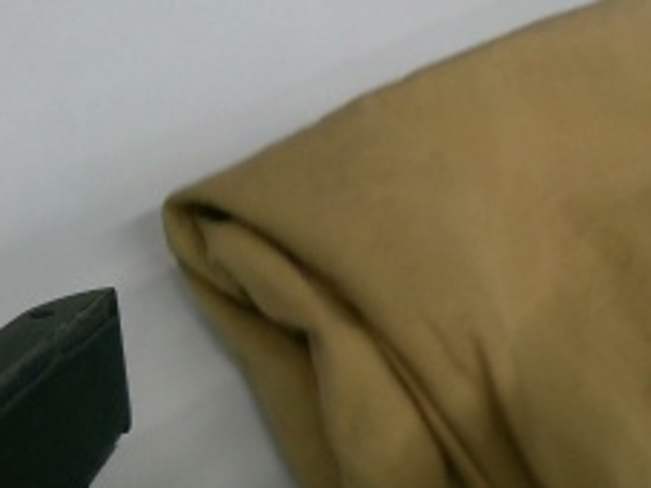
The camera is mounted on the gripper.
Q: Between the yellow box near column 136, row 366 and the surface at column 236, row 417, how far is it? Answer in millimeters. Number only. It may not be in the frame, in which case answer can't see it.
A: can't see it
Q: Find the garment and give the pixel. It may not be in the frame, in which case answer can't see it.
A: column 569, row 299
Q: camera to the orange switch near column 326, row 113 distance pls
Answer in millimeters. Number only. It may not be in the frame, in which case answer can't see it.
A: can't see it
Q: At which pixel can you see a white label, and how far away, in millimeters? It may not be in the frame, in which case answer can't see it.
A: can't see it
